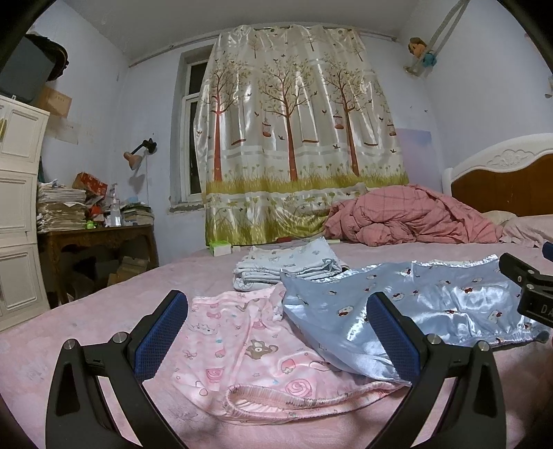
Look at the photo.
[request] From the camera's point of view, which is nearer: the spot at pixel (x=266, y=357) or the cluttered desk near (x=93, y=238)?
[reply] The spot at pixel (x=266, y=357)
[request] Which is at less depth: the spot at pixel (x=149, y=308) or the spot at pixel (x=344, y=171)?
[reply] The spot at pixel (x=149, y=308)
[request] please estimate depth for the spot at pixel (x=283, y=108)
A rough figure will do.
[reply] 1.39 m
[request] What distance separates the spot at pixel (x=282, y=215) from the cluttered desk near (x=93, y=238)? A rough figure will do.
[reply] 1.17 m
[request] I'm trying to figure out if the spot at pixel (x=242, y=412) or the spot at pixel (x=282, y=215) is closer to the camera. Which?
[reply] The spot at pixel (x=242, y=412)
